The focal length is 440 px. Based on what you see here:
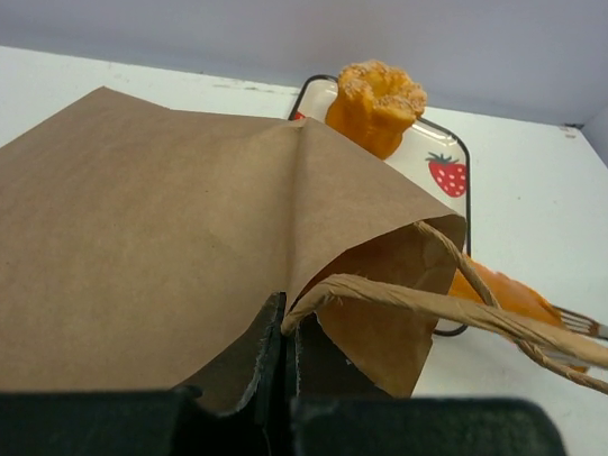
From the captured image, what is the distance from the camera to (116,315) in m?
0.260

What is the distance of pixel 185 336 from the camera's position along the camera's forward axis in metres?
0.251

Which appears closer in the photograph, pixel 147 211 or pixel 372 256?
pixel 372 256

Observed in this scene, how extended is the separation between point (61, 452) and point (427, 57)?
0.720m

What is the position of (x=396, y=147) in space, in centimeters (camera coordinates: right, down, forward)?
(12.7, -11.1, 59.8)

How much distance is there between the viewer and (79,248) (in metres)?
0.284

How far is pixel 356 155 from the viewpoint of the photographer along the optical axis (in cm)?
20.1

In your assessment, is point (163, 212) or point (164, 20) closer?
point (163, 212)

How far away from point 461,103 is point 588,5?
22.8 cm

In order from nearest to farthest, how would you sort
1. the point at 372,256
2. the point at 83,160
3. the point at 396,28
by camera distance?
the point at 372,256
the point at 83,160
the point at 396,28

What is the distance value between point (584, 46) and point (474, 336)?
21.76 inches

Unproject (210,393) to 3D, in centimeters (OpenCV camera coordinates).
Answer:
(-1.5, 2.6, 7.0)

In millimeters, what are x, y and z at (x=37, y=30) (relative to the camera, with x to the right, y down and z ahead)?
(-310, -230, 516)

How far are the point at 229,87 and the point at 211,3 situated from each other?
0.102 meters

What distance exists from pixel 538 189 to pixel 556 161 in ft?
0.384

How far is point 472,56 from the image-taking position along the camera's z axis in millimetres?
677

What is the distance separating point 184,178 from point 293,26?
35.9cm

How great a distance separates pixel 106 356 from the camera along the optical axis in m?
0.251

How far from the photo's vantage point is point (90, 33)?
0.531 m

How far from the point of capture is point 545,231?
2.054ft

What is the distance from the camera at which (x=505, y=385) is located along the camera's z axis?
45.1cm

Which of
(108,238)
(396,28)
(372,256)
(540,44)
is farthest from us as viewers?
(540,44)

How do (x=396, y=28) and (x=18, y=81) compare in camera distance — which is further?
(x=396, y=28)
